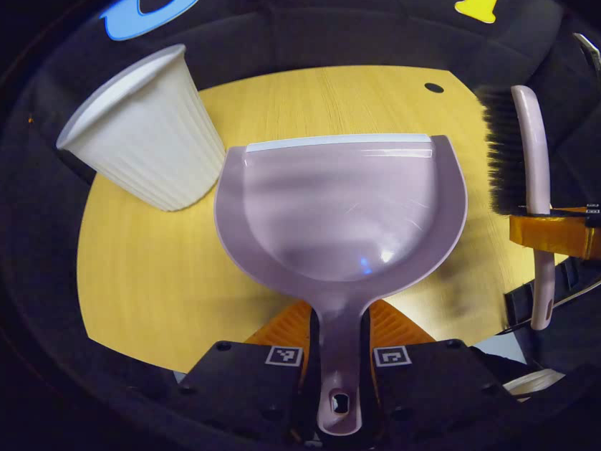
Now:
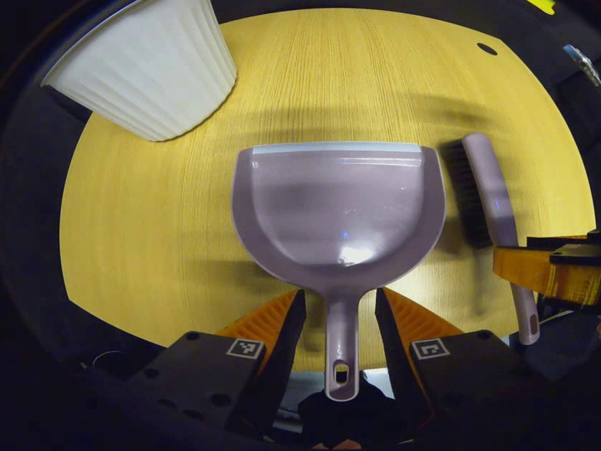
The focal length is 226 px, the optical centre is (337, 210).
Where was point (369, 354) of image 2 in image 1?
hidden
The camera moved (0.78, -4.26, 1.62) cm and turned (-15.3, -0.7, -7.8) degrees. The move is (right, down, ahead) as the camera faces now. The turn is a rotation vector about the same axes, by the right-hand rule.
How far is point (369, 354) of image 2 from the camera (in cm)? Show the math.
Same point in image 1: hidden, so can't triangulate
Depth by eye ≈ 15.7 cm
